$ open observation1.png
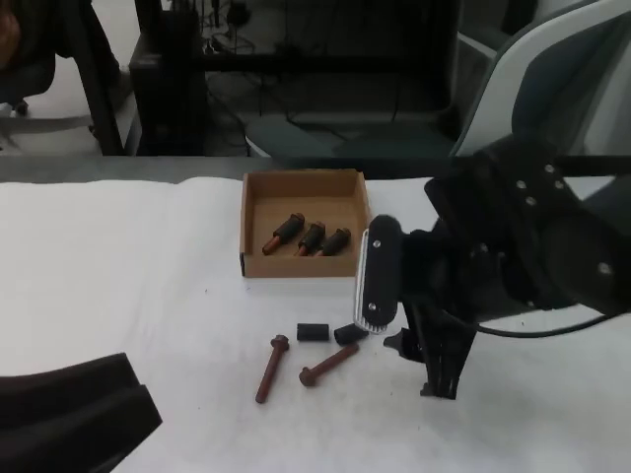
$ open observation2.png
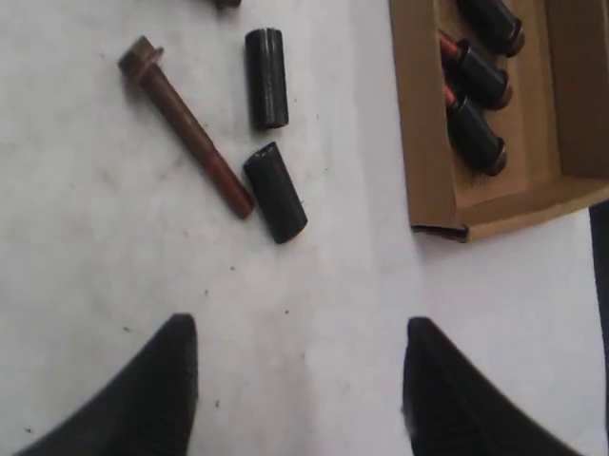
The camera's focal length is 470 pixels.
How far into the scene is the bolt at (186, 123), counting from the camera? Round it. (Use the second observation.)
19 centimeters.
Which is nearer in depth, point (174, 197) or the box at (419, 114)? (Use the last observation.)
Point (174, 197).
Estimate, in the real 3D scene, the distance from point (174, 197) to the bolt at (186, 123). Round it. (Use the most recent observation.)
3 centimeters.
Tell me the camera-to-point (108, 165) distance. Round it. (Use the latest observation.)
19 centimeters.
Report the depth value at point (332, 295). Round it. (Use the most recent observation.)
24 centimeters.
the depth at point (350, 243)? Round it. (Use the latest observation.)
24 centimeters.
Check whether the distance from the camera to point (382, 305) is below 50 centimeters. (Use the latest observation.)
Yes.
